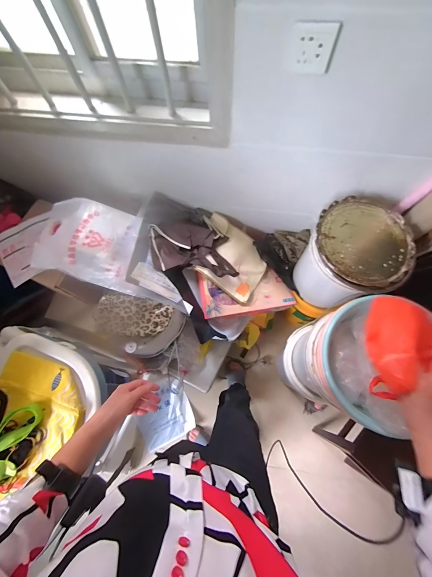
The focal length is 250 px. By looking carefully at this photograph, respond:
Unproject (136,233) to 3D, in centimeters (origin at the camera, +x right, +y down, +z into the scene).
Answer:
(-30.8, -21.3, 96.8)

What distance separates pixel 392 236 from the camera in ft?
2.659

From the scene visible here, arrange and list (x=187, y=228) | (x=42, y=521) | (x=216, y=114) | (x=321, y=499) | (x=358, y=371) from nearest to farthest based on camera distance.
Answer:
(x=42, y=521), (x=358, y=371), (x=216, y=114), (x=187, y=228), (x=321, y=499)

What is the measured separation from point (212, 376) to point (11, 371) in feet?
2.317

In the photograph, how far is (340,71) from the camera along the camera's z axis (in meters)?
0.781

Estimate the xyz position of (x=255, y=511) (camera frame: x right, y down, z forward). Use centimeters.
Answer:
(6.6, 37.7, 42.1)

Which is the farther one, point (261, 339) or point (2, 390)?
point (261, 339)

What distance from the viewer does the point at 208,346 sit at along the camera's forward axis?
3.633 feet

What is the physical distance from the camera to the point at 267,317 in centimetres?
121.1

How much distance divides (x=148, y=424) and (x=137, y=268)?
2.872 feet

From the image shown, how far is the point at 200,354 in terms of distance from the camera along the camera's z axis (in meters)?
1.087

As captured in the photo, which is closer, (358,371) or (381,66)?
(358,371)

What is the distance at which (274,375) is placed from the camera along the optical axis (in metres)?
1.355

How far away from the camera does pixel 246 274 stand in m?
1.041

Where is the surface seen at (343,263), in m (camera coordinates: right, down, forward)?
(0.392, -0.076, 0.768)

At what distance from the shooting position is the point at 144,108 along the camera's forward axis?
0.762 m

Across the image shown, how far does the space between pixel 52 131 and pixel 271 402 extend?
5.070 ft

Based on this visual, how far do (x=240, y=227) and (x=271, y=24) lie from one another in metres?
0.642

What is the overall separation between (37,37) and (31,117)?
0.706ft

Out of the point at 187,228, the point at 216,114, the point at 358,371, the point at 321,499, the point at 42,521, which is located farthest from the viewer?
the point at 321,499

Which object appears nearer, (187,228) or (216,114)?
(216,114)

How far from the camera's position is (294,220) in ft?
3.768

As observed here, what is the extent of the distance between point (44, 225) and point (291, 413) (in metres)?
1.427
